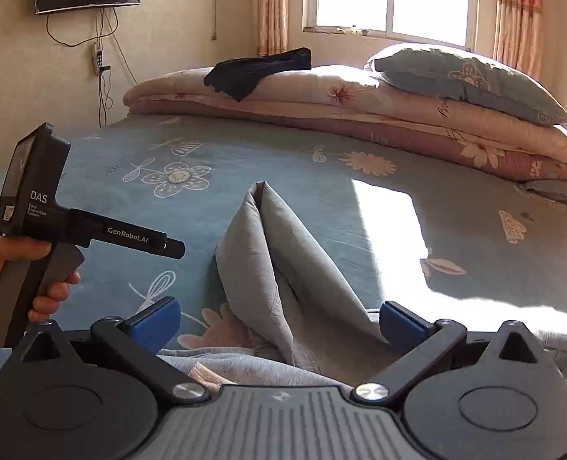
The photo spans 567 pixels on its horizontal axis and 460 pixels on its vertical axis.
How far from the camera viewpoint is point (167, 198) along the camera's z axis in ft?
1.985

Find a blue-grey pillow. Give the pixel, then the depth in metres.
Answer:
(467,80), 0.714 metres

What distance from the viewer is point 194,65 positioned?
221.1cm

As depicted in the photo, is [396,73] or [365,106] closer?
[396,73]

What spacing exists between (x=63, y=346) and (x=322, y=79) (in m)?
1.032

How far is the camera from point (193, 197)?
60.8cm

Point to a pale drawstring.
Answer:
(204, 374)

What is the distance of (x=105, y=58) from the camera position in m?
1.486

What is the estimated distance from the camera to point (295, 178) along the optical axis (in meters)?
0.687

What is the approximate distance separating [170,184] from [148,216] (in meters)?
0.133

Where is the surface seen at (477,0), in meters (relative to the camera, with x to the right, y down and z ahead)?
(1.473, -1.740, 1.509)

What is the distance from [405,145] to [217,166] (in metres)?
0.573

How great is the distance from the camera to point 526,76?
2.242 feet

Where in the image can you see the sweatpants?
[292, 276]

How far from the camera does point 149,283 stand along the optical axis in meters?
0.404

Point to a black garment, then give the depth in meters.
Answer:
(258, 70), 0.975 meters

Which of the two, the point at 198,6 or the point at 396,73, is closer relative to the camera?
the point at 396,73

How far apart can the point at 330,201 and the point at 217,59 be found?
94.50 inches

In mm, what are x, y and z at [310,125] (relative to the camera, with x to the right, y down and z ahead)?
(89, -350, 1000)

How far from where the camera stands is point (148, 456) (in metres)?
0.036
